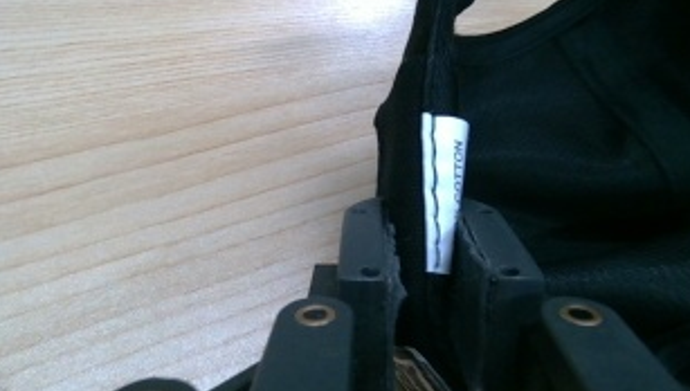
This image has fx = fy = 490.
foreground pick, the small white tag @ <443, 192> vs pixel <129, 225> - The small white tag @ <443, 192>.
